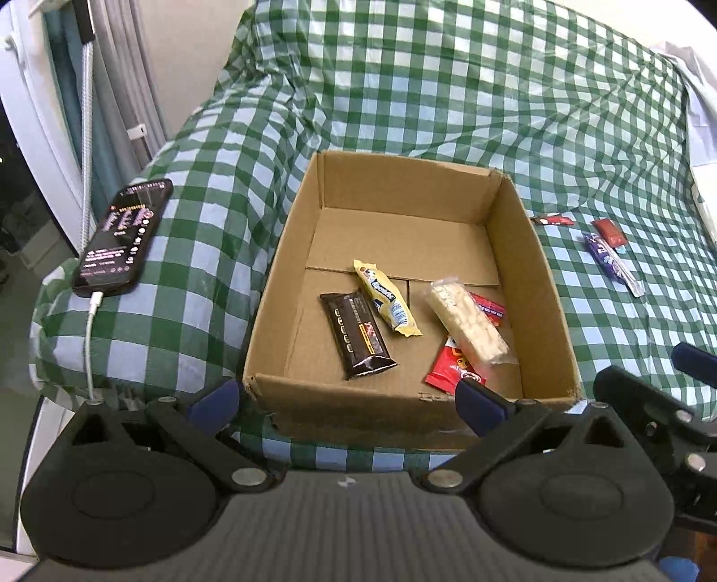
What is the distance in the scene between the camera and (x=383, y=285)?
370 mm

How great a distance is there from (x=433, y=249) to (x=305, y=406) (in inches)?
11.42

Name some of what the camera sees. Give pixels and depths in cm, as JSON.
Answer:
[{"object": "yellow bar", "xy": [388, 299], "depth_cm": 36.1}, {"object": "dark brown bar", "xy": [357, 335], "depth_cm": 34.4}, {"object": "open cardboard box", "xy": [538, 278], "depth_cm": 31.4}, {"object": "red sachet", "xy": [610, 232], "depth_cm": 49.7}, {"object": "purple bar", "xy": [613, 263], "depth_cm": 44.4}, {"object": "thin red bar", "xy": [552, 220], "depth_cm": 52.3}]

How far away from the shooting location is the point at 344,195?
0.47m

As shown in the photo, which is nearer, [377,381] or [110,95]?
[377,381]

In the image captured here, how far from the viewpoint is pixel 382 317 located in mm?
374

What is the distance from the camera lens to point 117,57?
16.86 inches

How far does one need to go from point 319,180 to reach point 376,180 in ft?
0.26

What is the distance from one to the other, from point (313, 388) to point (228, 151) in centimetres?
32.9

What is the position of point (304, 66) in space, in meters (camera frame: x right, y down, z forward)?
(-0.087, -0.465, 0.545)

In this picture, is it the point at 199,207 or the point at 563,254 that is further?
the point at 563,254

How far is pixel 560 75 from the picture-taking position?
1.606 ft

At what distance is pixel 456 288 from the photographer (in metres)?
0.36

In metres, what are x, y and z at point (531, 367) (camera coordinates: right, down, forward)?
(0.190, 0.072, 0.306)

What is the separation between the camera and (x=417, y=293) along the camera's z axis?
0.40 m

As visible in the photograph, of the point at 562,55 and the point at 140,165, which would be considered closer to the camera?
the point at 562,55

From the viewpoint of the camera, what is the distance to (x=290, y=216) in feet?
1.08

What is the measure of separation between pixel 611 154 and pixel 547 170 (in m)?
0.20
